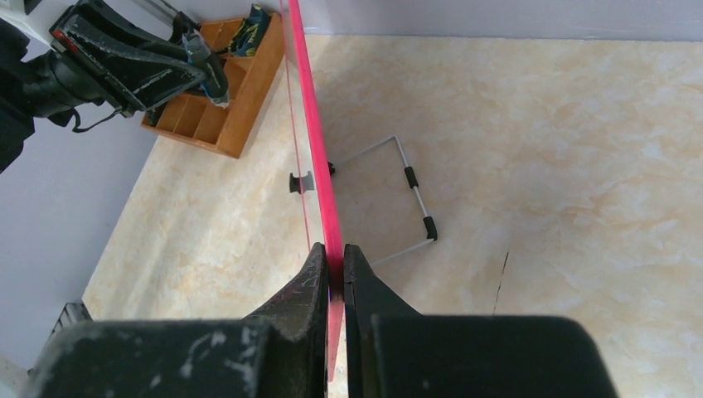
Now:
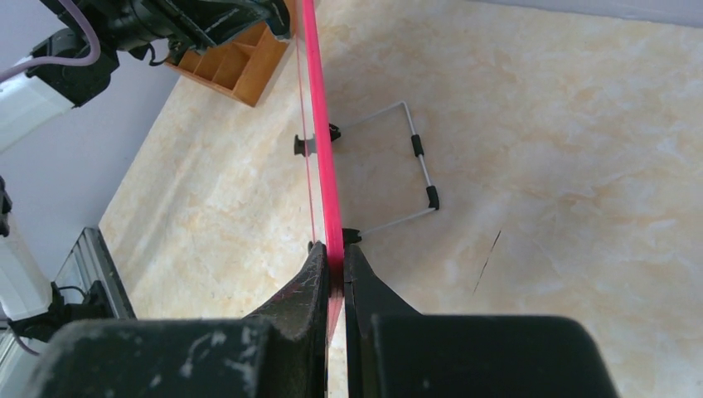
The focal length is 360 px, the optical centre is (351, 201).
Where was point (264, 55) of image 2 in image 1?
[244, 107]
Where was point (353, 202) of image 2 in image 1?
[354, 242]
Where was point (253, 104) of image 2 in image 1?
[237, 156]
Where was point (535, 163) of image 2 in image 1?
[530, 181]
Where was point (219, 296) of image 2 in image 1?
hidden
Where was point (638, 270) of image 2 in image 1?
[652, 274]
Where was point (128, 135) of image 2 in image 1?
[108, 201]
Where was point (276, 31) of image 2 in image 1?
moved
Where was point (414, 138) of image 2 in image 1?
[408, 170]
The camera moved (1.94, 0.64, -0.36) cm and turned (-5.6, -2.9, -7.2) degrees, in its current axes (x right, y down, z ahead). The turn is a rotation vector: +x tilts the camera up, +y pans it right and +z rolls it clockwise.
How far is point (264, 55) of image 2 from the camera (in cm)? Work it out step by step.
Same point in image 1: (244, 107)
Lens distortion: small
With the camera's turn undone = (244, 107) rotated by (5.6, 2.9, 7.2) degrees = (275, 58)
Parallax in x = 275 - 264 = 11 px
Pixels from centre = 275 - 351 = -76 px
Depth = (focal length · move right - pixels from centre · move ahead) / parallax = (360 · 1.94 - (-76) · (-0.36)) / 11 = (698.4 - 27.36) / 11 = 671.04 / 11 = 61.0 cm
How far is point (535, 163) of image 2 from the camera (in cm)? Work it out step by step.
Same point in image 1: (530, 181)
Lens distortion: small
With the camera's turn undone = (530, 181) rotated by (5.6, 2.9, 7.2) degrees = (558, 169)
Parallax in x = 558 - 535 = 23 px
Pixels from centre = 558 - 351 = 207 px
Depth = (focal length · move right - pixels from centre · move ahead) / parallax = (360 · 1.94 - 207 · (-0.36)) / 23 = (698.4 - (-74.52)) / 23 = 772.92 / 23 = 33.6 cm
